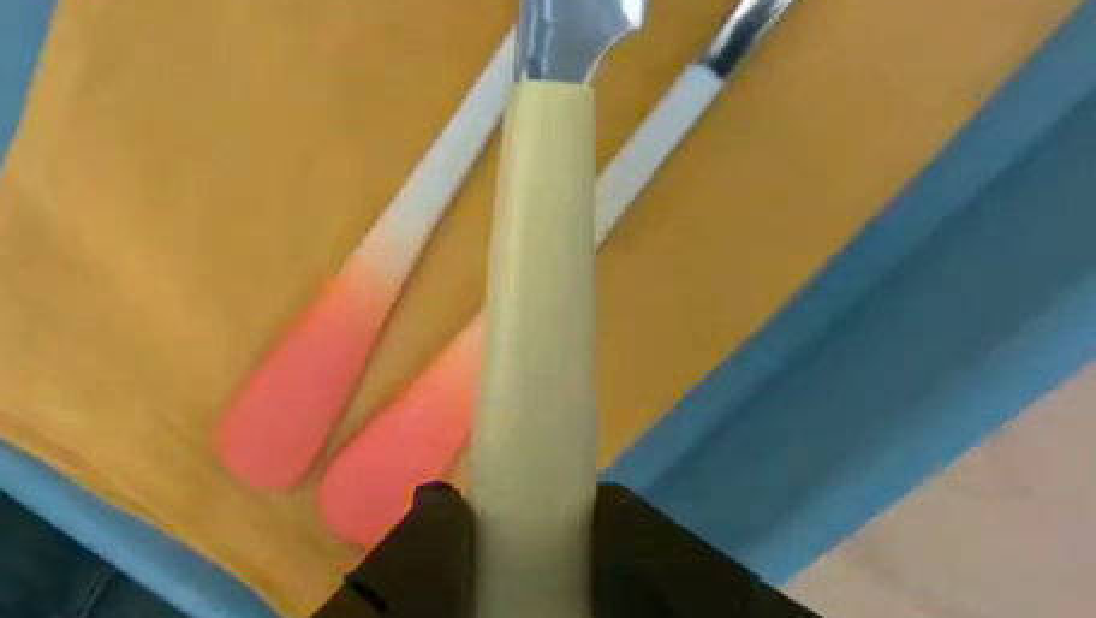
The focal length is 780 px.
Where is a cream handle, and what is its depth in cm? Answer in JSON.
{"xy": [534, 414], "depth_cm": 9.7}
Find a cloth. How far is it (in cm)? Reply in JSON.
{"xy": [253, 80], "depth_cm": 11.9}
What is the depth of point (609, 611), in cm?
8.6
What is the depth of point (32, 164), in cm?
13.3
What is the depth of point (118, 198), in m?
0.133
